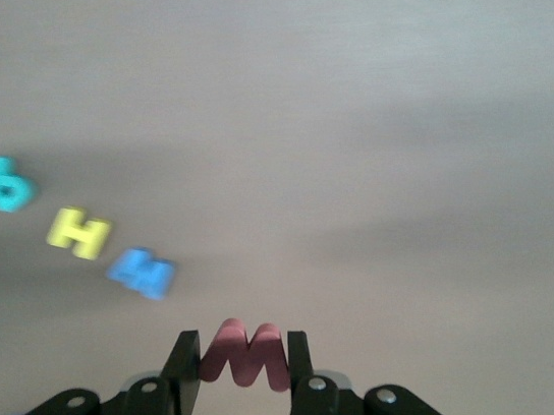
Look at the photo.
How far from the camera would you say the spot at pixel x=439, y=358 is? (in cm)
~36 cm
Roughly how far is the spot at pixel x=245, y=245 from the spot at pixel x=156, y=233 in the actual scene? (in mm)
~69 mm
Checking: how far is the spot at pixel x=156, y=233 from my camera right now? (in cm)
~30 cm
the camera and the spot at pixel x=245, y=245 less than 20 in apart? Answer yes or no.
Yes
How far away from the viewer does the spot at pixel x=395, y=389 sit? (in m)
~0.11 m
